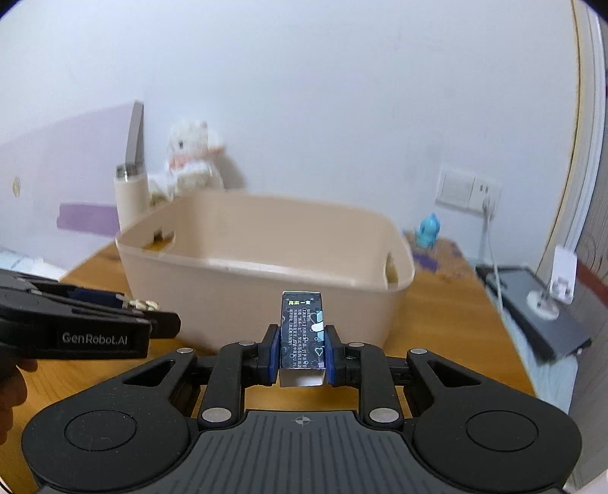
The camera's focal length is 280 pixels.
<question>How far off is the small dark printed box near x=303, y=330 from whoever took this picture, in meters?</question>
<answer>0.127 m</answer>
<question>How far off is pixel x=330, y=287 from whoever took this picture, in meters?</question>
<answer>0.205 m</answer>
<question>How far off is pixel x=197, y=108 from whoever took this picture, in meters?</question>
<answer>0.588 m</answer>
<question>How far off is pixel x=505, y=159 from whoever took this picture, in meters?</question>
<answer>0.522 m</answer>
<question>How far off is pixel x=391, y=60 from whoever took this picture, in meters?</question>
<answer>0.474 m</answer>
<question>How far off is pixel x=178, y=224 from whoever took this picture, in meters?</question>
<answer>0.369 m</answer>
